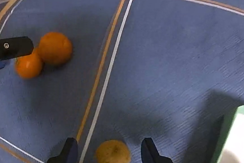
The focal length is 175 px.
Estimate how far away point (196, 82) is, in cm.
14.0
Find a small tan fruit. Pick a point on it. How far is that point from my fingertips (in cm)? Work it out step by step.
Where the fingertips would meet: pixel (109, 145), depth: about 12.9 cm
Small tan fruit: pixel (113, 154), depth: about 12.2 cm
Ahead = object depth - fingertip depth = 12.2 - 12.9 = -0.7 cm
Right of the fingertips: about 0.3 cm
Down from the fingertips: about 0.5 cm
Total distance = sqrt(ahead^2 + right^2 + down^2) = sqrt((-0.7)^2 + 0.3^2 + 0.5^2) = 0.9 cm
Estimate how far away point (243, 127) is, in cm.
11.7
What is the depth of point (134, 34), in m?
0.170
